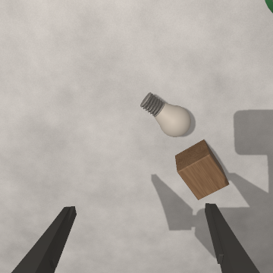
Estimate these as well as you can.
Kindly provide the distance between the bulb at pixel column 167, row 116 and pixel column 38, row 182. Reply in plain English. About 6.9 inches, straight-line.
For the bulb at pixel column 167, row 116 and pixel column 213, row 252, which is farther from the camera? Reply in plain English. Probably pixel column 213, row 252.
Report the point-to-point distance between pixel column 110, row 57 and the block at pixel column 200, row 170. Reply in plain English. Looks like 5.4 inches.
How far away from the viewer does pixel column 267, row 10 sit? Reply in plain English. Looks like 8.0 inches.
How big is the depth gap between pixel column 38, row 182 and the block at pixel column 200, row 170? Reply in plain English. The gap is 2.5 inches.
